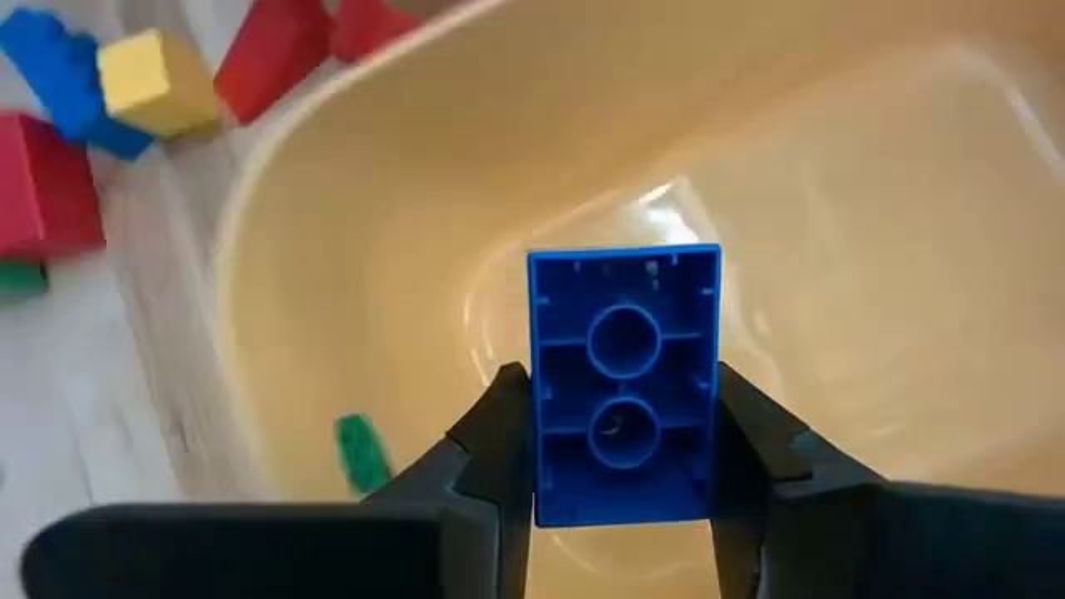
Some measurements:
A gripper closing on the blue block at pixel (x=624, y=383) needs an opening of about 29 mm.
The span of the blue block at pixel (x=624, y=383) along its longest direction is 44 mm.
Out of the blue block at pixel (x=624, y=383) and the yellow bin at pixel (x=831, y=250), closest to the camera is the blue block.
